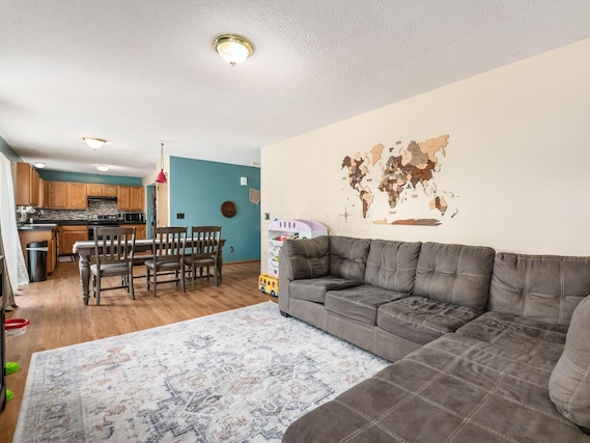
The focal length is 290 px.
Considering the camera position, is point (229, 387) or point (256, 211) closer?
point (229, 387)

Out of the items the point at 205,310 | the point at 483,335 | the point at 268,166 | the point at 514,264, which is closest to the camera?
the point at 483,335

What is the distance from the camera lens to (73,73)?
254 cm

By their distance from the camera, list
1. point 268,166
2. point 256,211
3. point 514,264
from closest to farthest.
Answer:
point 514,264
point 268,166
point 256,211

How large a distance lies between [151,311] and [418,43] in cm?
380

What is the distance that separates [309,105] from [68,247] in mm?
7998

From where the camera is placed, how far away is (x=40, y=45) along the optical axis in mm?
2120

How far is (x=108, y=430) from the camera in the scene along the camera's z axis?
1.63m

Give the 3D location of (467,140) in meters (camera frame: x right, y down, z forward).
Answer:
(1.56, -0.73, 2.58)

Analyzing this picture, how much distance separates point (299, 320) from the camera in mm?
3211

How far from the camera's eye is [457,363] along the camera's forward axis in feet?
4.54

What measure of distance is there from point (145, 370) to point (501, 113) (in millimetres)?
3483

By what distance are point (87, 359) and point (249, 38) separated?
2.74m

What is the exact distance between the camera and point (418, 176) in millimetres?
2943

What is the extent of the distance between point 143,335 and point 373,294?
2.23m

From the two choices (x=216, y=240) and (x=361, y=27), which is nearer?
(x=361, y=27)

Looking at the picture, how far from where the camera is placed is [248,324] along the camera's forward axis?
10.3ft

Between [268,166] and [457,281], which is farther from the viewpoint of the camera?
[268,166]

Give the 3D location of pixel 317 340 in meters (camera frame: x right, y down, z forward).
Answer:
(0.22, 1.10, 2.70)

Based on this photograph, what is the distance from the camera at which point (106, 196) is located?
29.0 ft

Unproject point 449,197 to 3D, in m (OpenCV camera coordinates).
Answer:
(1.47, -0.23, 2.71)

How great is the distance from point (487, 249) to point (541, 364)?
1.11 metres

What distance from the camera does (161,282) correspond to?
4.43 metres
